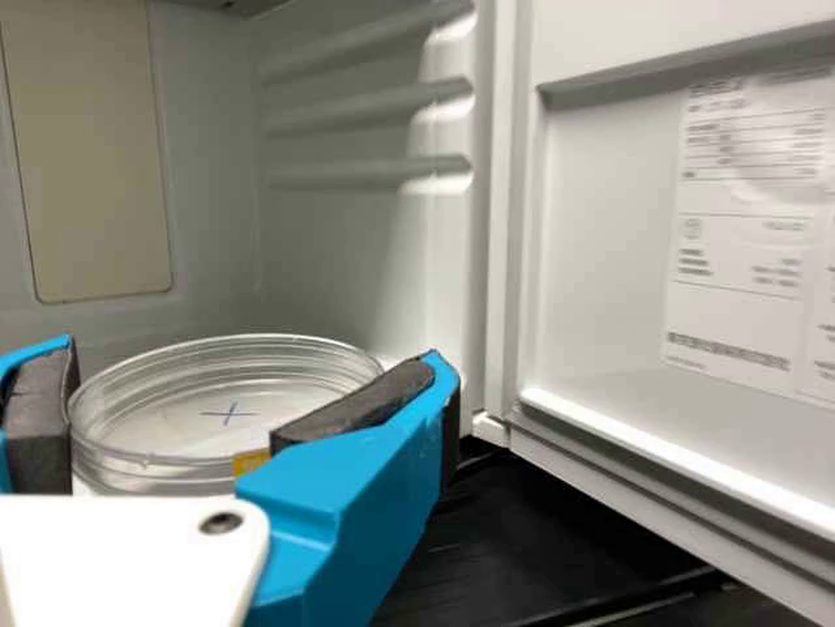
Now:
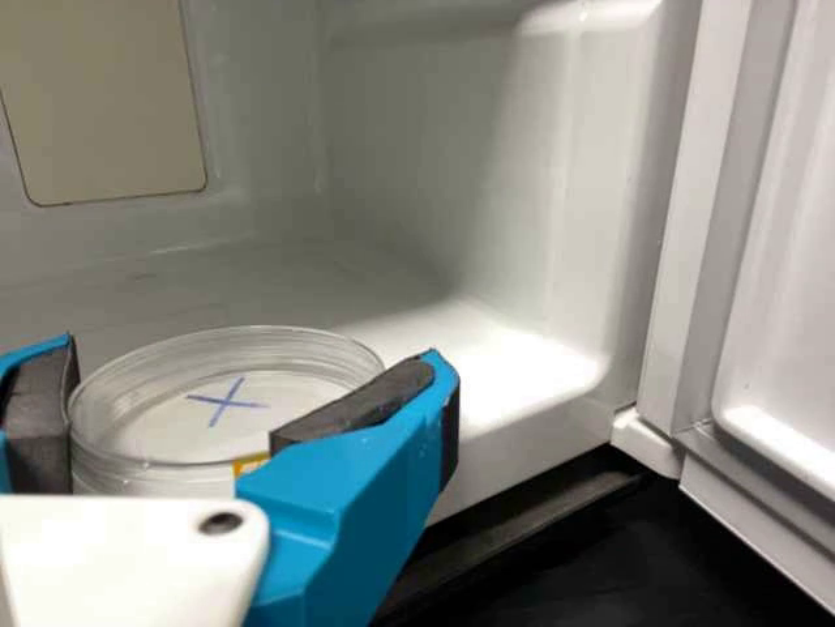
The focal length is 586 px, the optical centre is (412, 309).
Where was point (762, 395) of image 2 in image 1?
[540, 381]
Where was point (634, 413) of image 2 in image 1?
[484, 413]
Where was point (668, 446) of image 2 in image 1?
[502, 427]
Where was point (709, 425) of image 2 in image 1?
[518, 405]
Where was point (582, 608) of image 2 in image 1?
[460, 532]
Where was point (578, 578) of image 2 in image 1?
[457, 518]
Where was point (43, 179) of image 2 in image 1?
[51, 283]
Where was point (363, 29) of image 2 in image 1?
[296, 181]
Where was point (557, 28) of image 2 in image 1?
[421, 191]
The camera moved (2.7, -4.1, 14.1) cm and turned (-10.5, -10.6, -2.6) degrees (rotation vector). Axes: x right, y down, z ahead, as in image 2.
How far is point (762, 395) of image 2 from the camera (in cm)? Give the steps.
Same point in image 1: (540, 381)
Lens distortion: small
Without the rotation = (540, 381) rotated by (10.5, 10.6, 2.6) degrees = (658, 283)
Disparity in y = 283 - 395 = -112 px
Pixels from centre = 283 - 309 = -26 px
Depth = (focal length × move down - pixels from centre × move ahead) / disparity = (586 × (-4.1) - (-26) × 14.1) / (-112) = (-2402.6 - (-366.6)) / (-112) = -2036 / (-112) = 18.2 cm
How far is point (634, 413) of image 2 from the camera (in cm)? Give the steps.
Same point in image 1: (484, 413)
Lens distortion: small
Without the rotation = (484, 413) rotated by (10.5, 10.6, 2.6) degrees = (594, 312)
Disparity in y = 312 - 413 = -101 px
Pixels from centre = 312 - 309 = 3 px
Depth = (focal length × move down - pixels from centre × move ahead) / disparity = (586 × (-4.1) - 3 × 14.1) / (-101) = (-2402.6 - 42.3) / (-101) = -2444.9 / (-101) = 24.2 cm
